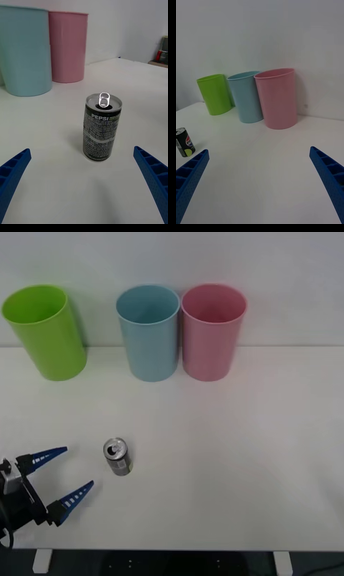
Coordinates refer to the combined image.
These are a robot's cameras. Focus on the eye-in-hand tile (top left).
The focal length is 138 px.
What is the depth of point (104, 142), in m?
0.206
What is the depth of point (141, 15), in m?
0.954
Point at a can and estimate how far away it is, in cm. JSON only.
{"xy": [101, 131], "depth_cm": 19.3}
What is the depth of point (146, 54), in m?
1.306
